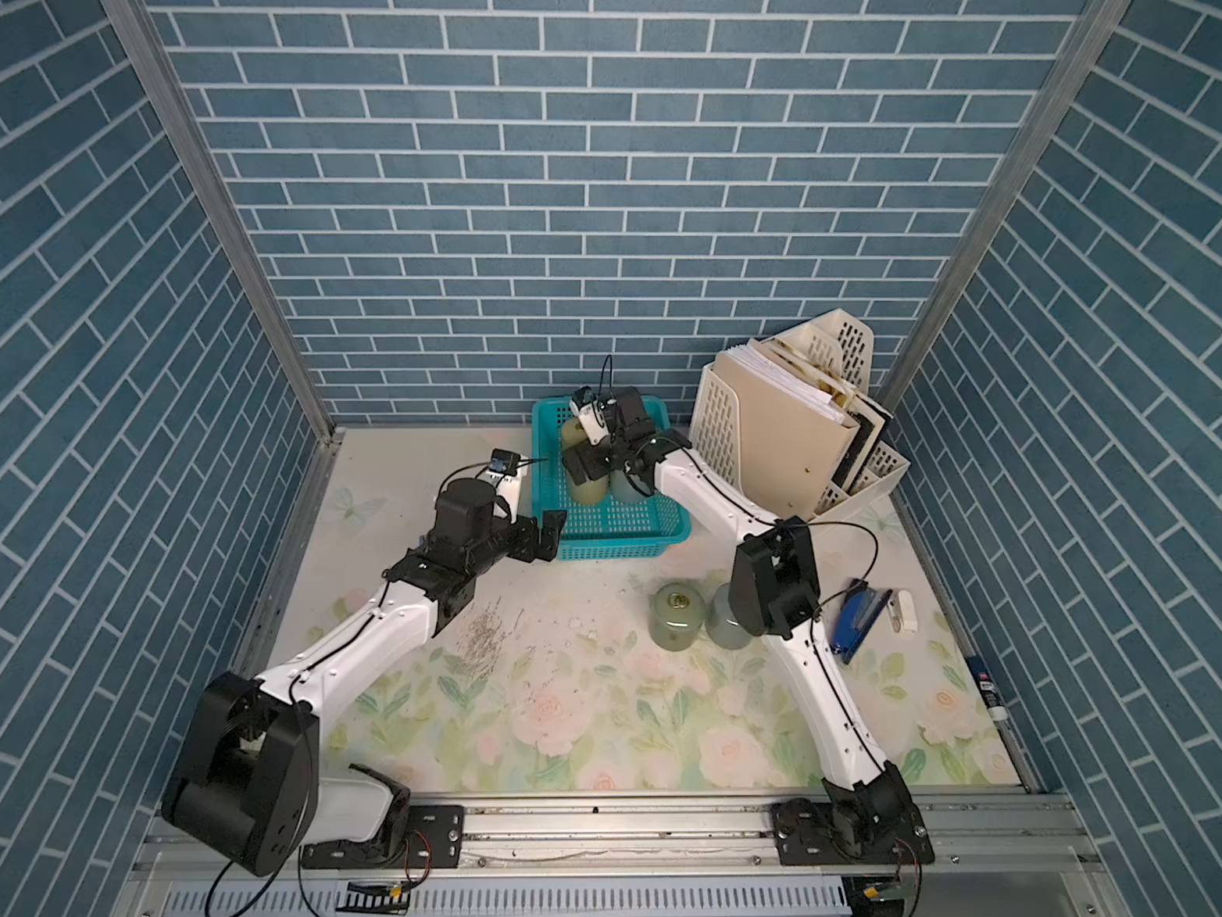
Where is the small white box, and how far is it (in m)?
(906, 617), 0.935 m
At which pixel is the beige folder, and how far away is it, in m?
(793, 449), 0.840 m
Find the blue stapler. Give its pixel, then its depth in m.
(863, 603), 0.954 m
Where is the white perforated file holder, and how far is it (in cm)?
(842, 341), 108.2 cm
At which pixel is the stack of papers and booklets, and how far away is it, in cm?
(790, 374), 88.6 cm
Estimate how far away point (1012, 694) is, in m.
0.887
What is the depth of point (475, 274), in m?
1.004
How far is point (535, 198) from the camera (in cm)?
90.2
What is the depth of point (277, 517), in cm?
108.8
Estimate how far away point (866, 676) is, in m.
0.900
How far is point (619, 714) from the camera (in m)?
0.859
